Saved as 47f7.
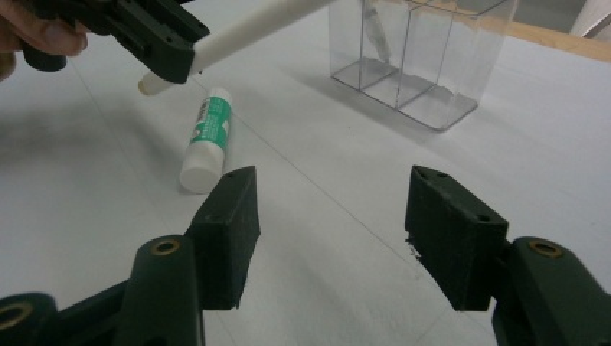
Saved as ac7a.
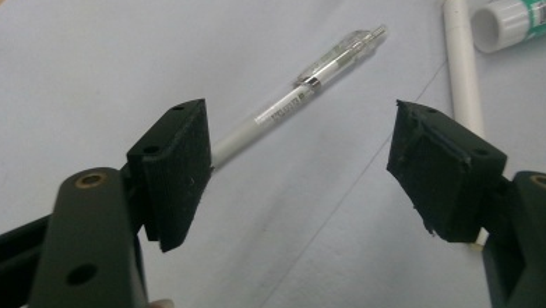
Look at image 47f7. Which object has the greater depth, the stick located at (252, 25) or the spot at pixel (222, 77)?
the spot at pixel (222, 77)

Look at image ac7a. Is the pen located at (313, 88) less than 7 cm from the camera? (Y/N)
N

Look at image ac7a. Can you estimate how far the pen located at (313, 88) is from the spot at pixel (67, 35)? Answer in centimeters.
18.6 cm

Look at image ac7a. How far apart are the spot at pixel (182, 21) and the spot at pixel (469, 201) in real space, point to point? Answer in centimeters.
20.3 cm

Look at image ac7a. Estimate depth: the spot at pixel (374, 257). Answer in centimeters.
15.2 cm

